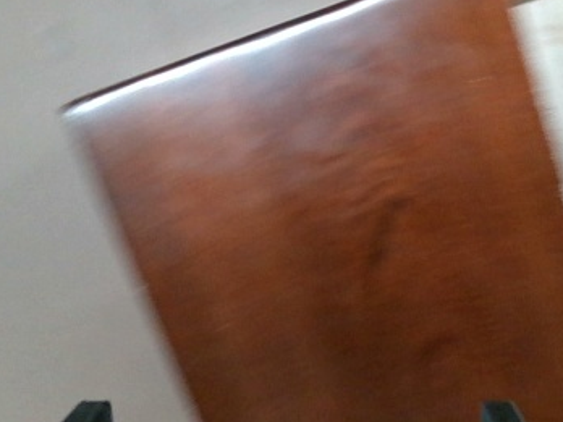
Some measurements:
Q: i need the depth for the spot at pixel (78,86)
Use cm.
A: 55.1 centimetres
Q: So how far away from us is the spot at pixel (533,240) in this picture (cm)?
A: 35.9 centimetres
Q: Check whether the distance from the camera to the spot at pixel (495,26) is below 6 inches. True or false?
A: False
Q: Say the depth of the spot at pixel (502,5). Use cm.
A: 33.7 centimetres
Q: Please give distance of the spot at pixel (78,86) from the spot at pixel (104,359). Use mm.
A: 248 millimetres
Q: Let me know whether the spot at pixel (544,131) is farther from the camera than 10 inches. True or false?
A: True
